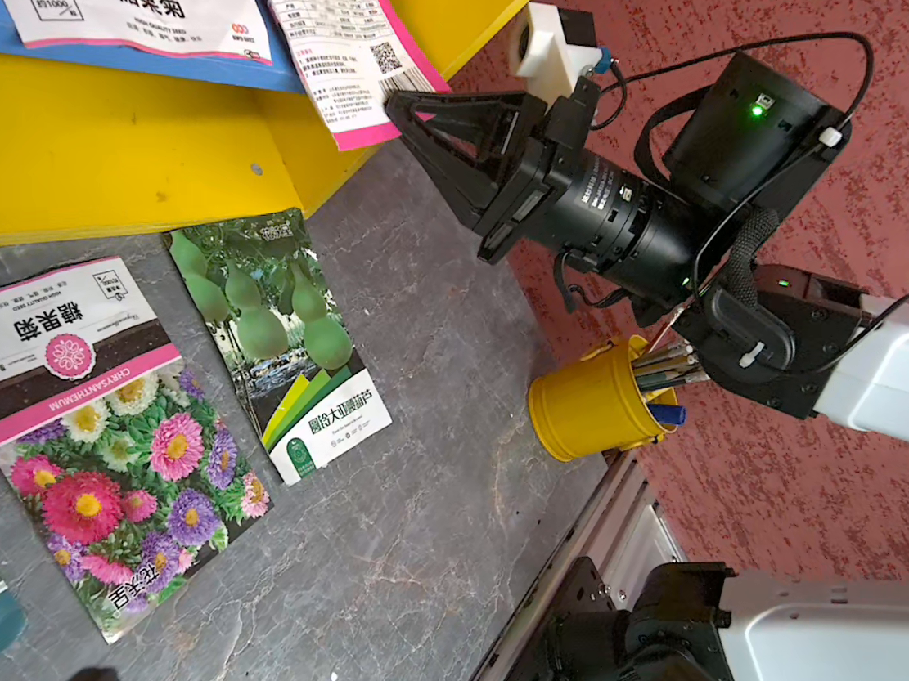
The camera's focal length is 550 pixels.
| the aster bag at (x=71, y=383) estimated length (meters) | 0.172 |
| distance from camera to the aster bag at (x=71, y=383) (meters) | 0.293 |
